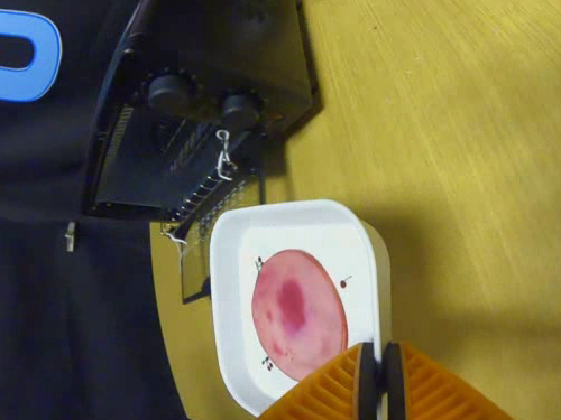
1. Depth to the spot at pixel (137, 380), please. Roughly is fine. Write numbers in words.
One hundred six centimetres
2. Depth to the pink slice near (296, 313), please. Roughly is fine. Write numbers in words.
Twenty centimetres
3. Depth to the spot at pixel (500, 189), please. Roughly is fine. Write numbers in words.
Nineteen centimetres
4. Depth to the open toaster oven near (207, 83), please. Roughly is fine. Write numbers in words.
Twenty-eight centimetres
5. Depth to the spot at pixel (507, 7), please. Roughly is fine. Write numbers in words.
Eighteen centimetres
6. Depth to the spot at pixel (292, 339), please. Roughly is fine. Write numbers in words.
Twenty centimetres
7. Next, the distance between the pink slice near (296, 313) and the spot at pixel (412, 78). Roughly is fine. Write numbers in words.
Twenty-one centimetres
